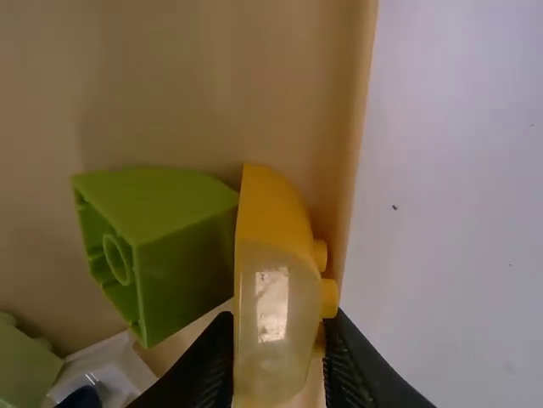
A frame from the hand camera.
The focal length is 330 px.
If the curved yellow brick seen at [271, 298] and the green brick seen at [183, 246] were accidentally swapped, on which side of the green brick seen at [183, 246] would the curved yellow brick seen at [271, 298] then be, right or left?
left
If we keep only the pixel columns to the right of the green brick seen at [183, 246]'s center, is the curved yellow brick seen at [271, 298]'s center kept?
yes
